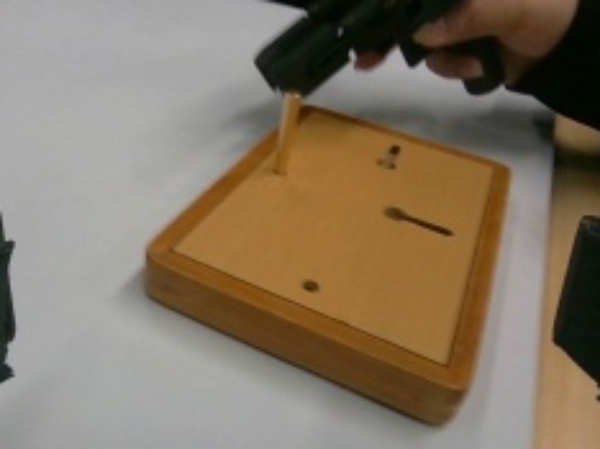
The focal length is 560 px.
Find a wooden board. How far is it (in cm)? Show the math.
Pixel: (326, 257)
Endpoints: (215, 184), (485, 303)
Size in the image = √((485 − 215)² + (303 − 184)²) = 295 px
Actual size ≈ 11.7 cm
Depth = focal length × actual size ÷ size in the image = 560 × 11.7 ÷ 295 = 22.2 cm
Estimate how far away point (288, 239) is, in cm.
21.6
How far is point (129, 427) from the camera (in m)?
0.166
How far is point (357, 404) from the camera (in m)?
0.181
